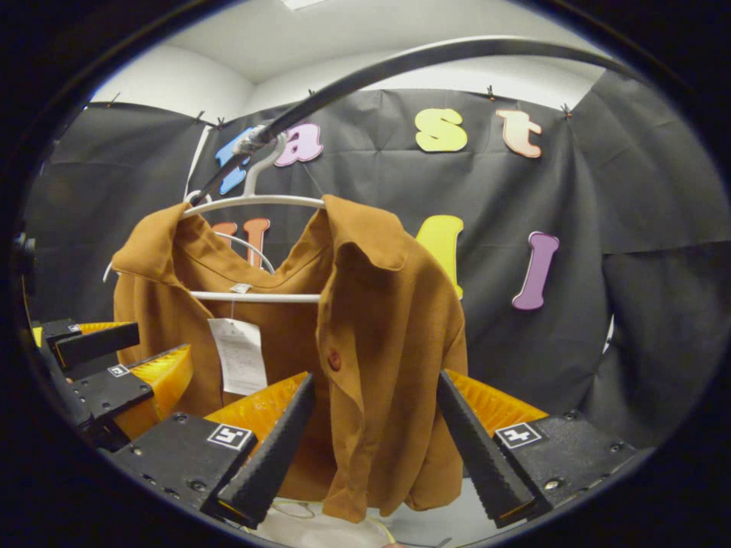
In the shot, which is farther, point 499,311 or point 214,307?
point 499,311

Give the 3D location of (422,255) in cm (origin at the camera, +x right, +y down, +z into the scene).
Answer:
(4.7, -1.7, 19.2)

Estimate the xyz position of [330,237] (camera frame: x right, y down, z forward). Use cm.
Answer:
(-3.0, -3.6, 20.8)

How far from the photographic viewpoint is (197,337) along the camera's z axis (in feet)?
0.647

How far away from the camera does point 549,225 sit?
2.064 ft

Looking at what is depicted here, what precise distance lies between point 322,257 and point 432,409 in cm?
18.9

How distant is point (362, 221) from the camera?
177 mm

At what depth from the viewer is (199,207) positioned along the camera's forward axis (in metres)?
0.189

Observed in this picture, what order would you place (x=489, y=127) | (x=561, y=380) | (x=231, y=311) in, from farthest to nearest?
1. (x=489, y=127)
2. (x=561, y=380)
3. (x=231, y=311)

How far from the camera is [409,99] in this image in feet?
2.486

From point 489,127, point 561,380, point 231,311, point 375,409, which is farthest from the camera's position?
point 489,127

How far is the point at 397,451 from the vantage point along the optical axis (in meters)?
0.180

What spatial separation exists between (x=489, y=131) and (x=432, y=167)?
32.5cm

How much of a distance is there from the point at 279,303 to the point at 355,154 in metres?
0.783

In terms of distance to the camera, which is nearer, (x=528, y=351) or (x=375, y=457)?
(x=375, y=457)

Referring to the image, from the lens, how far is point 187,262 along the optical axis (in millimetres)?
209

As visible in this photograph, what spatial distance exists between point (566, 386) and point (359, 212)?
101.4 cm

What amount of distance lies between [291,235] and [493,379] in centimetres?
89.9

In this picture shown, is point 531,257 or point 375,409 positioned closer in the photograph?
point 375,409

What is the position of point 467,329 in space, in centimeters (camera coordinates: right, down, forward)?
(31.2, 19.2, 68.3)

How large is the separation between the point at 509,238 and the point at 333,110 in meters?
0.897

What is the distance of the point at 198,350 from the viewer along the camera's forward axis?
0.640ft

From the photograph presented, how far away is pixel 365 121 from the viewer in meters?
0.784
